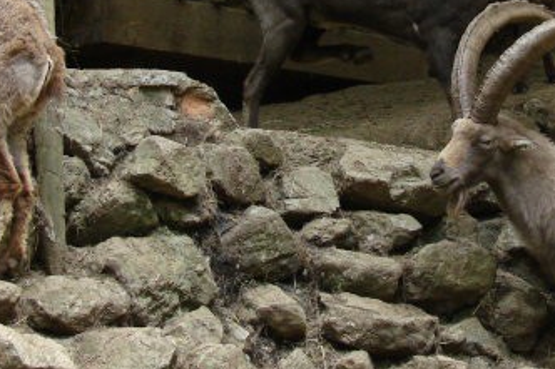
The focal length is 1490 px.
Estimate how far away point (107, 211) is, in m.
6.473
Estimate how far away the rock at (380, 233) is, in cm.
726.6
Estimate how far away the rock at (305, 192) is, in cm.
722.7
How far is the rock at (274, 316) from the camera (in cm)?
648.8
